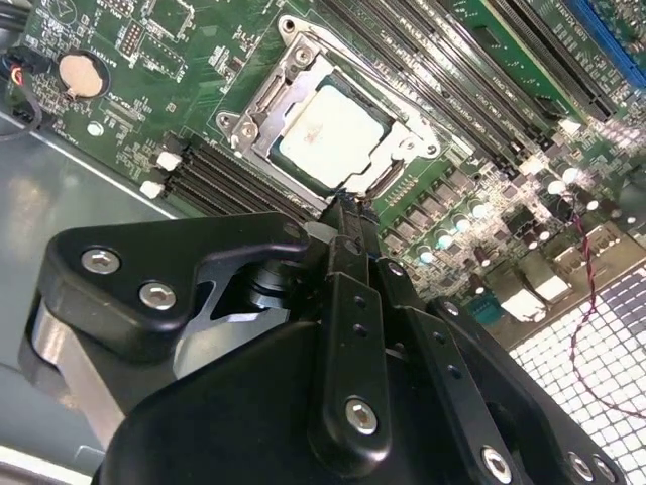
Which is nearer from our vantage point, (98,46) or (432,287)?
(98,46)

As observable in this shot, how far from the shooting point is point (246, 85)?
196 mm

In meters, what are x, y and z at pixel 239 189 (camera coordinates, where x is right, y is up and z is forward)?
(-0.045, 0.029, 0.224)

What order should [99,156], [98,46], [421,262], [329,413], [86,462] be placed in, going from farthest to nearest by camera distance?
1. [421,262]
2. [99,156]
3. [98,46]
4. [86,462]
5. [329,413]

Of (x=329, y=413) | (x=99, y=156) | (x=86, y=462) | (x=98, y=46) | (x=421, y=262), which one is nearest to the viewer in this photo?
(x=329, y=413)

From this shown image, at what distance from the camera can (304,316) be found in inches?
4.09

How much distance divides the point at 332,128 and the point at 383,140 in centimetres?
2.7

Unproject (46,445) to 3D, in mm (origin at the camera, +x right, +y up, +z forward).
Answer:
(-79, -59, 114)

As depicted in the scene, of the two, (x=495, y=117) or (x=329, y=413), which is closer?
(x=329, y=413)

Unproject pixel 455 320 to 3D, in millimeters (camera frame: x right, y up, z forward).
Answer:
(37, -22, 110)

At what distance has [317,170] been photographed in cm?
21.2

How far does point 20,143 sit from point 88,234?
16.7cm

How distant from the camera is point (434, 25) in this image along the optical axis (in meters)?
0.178

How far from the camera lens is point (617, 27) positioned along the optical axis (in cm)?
17.0

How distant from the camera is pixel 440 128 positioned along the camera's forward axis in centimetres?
20.6

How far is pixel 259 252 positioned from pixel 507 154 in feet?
0.539

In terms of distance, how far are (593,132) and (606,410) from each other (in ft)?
0.452

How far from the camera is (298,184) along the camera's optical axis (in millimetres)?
221

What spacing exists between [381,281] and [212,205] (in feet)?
0.474

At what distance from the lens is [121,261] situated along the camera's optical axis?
0.072 m

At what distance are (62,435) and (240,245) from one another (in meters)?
0.086

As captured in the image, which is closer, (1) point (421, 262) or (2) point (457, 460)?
(2) point (457, 460)

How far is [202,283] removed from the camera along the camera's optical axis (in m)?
0.089
